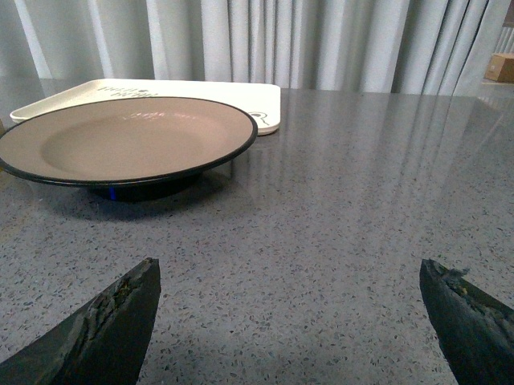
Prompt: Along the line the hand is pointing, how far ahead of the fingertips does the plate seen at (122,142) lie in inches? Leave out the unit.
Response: 9

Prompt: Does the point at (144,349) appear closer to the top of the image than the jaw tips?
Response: no

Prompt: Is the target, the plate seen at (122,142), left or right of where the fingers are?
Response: left

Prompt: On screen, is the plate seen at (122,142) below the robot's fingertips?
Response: no

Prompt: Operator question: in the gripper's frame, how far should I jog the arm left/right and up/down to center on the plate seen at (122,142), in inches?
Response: left: 6 / down: 2

